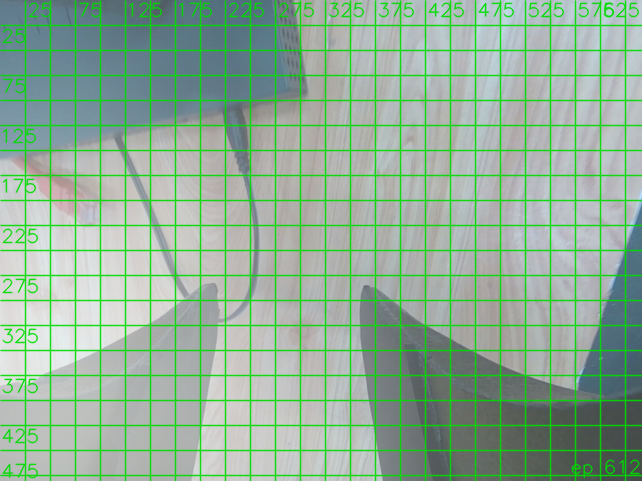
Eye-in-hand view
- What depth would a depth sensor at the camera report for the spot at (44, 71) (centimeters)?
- 17.8 cm
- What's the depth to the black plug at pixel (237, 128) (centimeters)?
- 17.0 cm
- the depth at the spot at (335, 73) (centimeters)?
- 17.2 cm
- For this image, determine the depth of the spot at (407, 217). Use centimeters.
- 17.9 cm
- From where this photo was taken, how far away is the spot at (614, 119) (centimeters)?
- 15.2 cm
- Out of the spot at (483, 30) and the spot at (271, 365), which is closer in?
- The spot at (483, 30)
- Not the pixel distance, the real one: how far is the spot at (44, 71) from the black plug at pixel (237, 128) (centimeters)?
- 9.1 cm
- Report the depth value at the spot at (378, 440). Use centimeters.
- 12.0 cm
